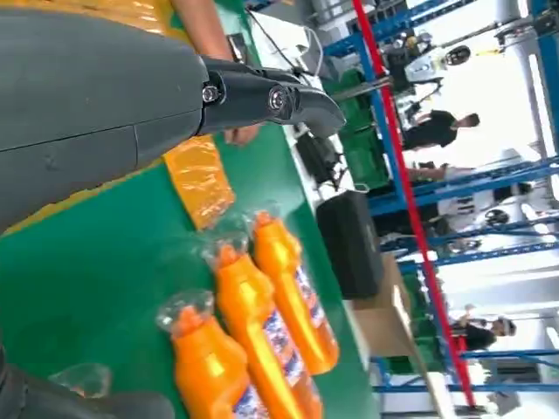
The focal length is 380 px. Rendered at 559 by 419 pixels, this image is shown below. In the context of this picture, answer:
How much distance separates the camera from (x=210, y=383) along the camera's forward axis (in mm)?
369

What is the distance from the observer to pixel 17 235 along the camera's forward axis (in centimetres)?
28.5

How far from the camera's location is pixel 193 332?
385 mm

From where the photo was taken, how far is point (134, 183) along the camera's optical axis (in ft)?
1.361

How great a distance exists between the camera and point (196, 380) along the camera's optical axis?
1.210 ft

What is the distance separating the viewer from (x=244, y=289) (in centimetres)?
47.0

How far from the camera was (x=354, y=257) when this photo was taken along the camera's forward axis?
0.916 meters

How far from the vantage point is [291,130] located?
91.2 cm

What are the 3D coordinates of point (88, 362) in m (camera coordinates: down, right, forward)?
(0.132, -0.165, 0.308)

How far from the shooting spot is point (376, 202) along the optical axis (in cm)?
251.1

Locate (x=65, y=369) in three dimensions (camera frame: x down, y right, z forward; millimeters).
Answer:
(132, -175, 291)
